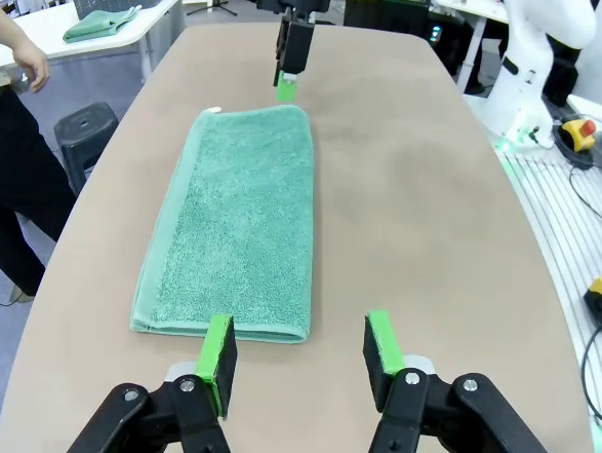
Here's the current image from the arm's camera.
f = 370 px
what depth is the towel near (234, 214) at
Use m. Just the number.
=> 0.41
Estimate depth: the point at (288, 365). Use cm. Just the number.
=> 31
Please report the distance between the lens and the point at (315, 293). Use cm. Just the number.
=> 36
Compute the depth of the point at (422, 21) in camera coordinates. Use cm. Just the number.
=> 167
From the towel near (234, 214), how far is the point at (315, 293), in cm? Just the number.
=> 13
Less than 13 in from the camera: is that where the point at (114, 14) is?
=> No.
